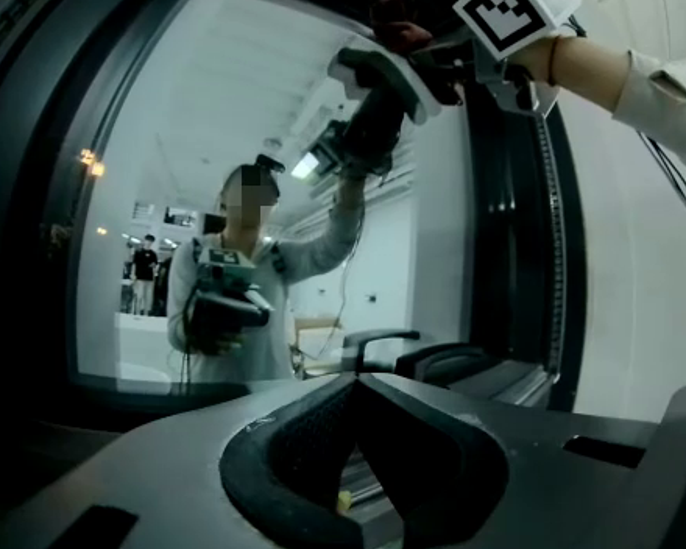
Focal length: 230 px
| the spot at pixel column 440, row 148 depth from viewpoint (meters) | 0.605 |
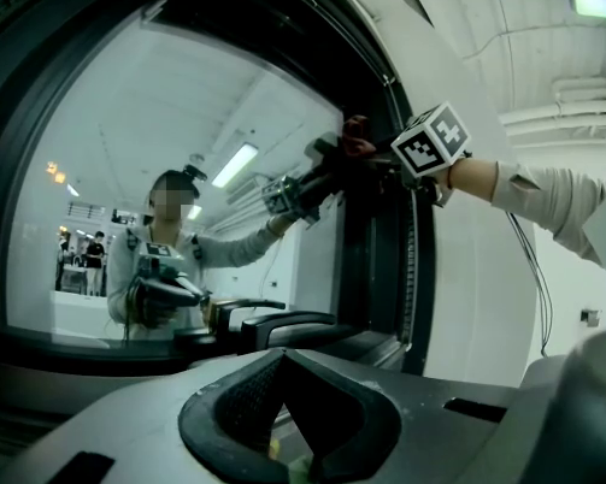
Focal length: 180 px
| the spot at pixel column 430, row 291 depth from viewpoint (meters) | 0.344 |
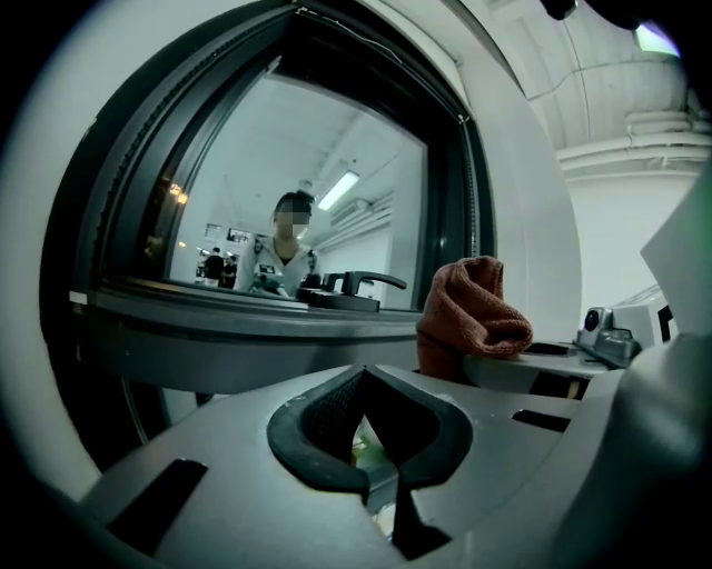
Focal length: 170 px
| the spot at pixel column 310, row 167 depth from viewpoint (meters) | 2.121 |
